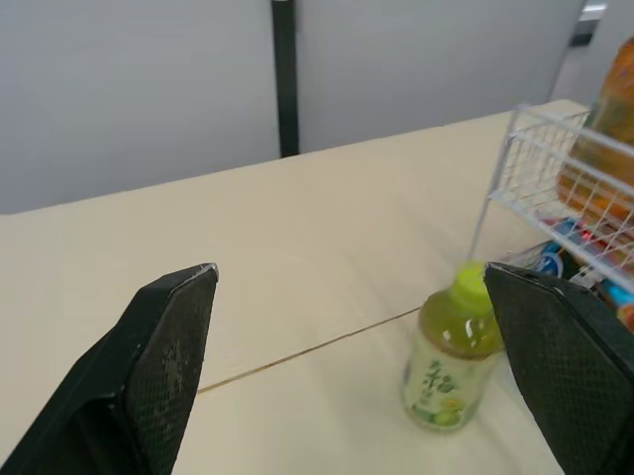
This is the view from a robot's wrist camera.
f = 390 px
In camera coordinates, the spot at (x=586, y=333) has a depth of 6 centimeters.
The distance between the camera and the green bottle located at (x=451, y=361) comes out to 25 centimeters.
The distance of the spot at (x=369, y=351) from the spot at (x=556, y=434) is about 32 centimeters.
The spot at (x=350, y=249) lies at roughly 50 centimeters from the camera.
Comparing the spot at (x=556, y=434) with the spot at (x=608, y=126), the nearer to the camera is the spot at (x=556, y=434).
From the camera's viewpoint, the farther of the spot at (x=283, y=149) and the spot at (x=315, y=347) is the spot at (x=283, y=149).
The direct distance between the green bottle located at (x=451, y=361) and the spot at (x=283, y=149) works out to 67 centimeters.
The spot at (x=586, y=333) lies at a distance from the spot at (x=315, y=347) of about 34 centimeters.
